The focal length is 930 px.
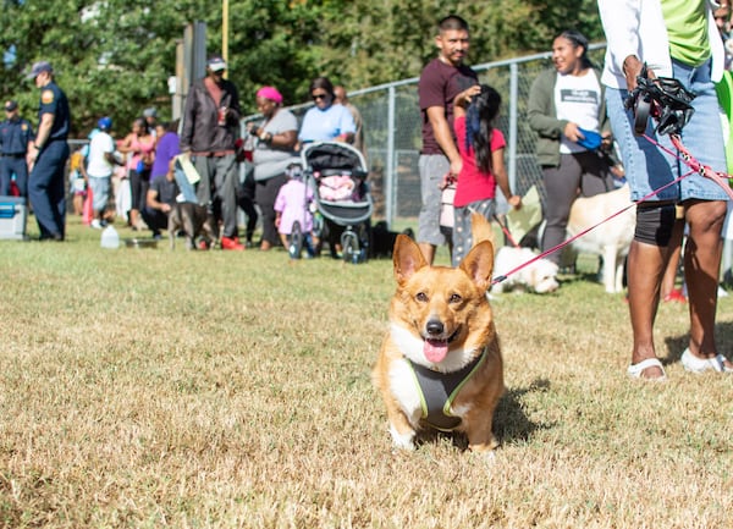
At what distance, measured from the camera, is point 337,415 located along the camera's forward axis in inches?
151

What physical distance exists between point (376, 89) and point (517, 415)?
1005cm

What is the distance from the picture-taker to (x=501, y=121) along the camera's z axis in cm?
1136

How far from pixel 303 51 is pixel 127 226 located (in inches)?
563

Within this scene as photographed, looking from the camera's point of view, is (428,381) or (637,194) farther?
(637,194)

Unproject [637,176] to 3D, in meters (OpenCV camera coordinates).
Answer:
(1.35, -0.44, 4.68)

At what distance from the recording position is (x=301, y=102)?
3316cm

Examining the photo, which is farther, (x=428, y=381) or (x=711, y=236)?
(x=711, y=236)

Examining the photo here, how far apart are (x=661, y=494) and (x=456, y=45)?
16.1 feet

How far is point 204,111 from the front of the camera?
12.1 m

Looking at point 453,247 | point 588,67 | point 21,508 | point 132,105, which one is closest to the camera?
point 21,508

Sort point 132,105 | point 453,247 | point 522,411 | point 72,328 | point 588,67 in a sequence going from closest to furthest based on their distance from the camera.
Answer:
1. point 522,411
2. point 72,328
3. point 453,247
4. point 588,67
5. point 132,105

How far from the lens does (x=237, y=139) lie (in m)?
12.7

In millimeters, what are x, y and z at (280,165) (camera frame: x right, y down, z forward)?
(-1142, -1313, 12398)

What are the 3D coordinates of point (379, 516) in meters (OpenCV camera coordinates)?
(0.04, 0.70, 2.61)

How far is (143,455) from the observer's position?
10.4 ft

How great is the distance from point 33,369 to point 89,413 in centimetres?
90

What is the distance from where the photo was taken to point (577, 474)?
310cm

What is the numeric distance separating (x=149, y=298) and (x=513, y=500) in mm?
4726

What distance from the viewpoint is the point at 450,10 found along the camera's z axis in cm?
2614

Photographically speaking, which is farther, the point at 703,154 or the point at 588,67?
the point at 588,67

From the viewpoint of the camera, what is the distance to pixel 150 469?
296 cm

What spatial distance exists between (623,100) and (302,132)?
24.7ft
